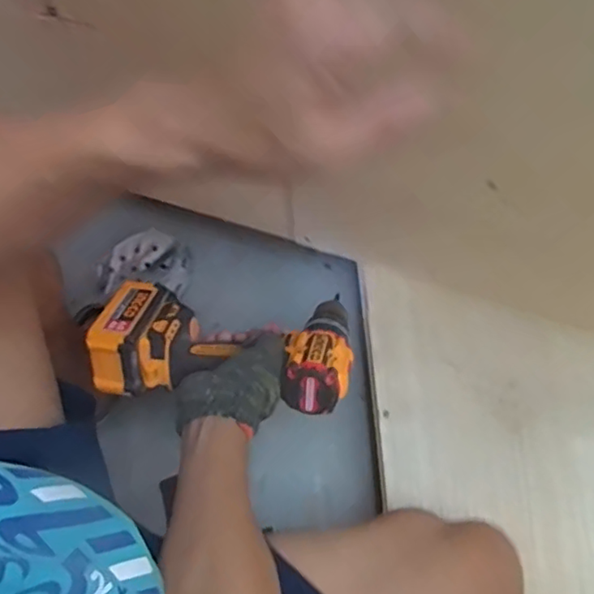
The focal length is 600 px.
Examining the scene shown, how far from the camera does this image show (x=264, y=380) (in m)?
0.562

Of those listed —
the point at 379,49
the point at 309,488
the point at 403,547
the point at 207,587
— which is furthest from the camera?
the point at 309,488

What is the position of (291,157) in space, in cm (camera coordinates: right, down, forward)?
(-0.2, -6.3, 27.2)

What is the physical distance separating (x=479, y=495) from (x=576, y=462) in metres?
0.115

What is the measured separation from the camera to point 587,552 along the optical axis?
0.651 m

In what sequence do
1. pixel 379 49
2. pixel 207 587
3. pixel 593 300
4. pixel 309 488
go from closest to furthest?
pixel 379 49 < pixel 207 587 < pixel 593 300 < pixel 309 488

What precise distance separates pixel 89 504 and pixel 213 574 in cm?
11.6

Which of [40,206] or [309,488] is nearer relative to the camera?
[40,206]

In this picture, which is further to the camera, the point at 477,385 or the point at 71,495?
the point at 477,385

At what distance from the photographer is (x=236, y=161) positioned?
269 millimetres

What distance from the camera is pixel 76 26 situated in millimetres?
453

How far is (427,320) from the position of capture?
2.338 ft

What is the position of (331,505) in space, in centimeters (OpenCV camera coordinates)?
(4.4, 26.3, 75.9)

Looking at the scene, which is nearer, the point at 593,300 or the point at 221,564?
the point at 221,564

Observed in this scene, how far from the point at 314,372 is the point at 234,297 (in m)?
0.319

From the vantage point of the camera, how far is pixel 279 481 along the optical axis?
794mm

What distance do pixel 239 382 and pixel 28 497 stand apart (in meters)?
0.243

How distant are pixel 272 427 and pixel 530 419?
0.327m

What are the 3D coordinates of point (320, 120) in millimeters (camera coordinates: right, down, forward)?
(11, -78, 265)

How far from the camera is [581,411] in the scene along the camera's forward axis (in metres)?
0.677

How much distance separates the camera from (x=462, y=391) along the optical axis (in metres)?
0.697

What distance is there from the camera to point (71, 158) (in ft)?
0.949

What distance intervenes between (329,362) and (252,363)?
0.074 meters
